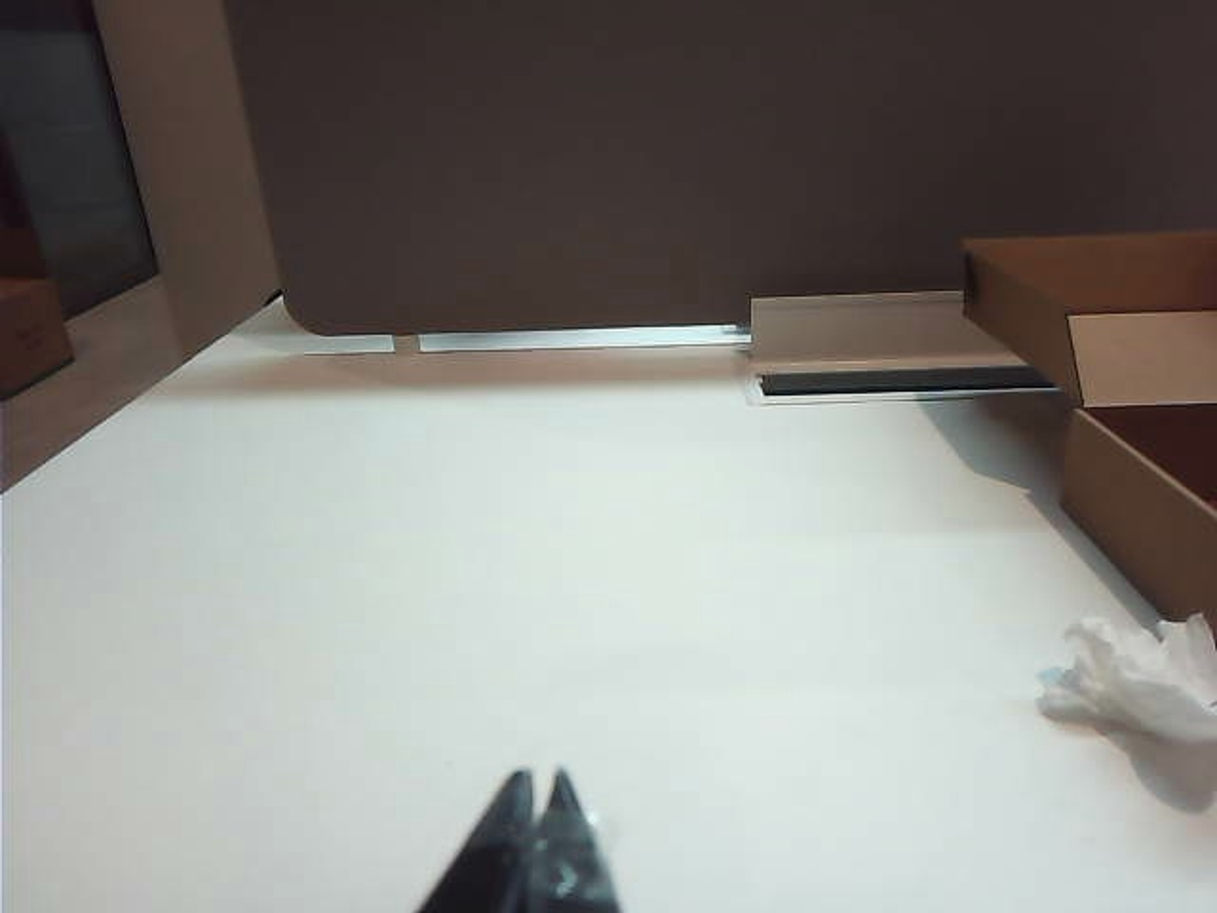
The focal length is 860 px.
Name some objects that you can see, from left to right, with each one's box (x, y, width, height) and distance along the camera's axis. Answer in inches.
brown cardboard box: [0, 278, 72, 120], 83.3 in
brown cardboard box: [964, 232, 253, 394], 24.3 in
crumpled white tissue: [1038, 614, 179, 130], 12.7 in

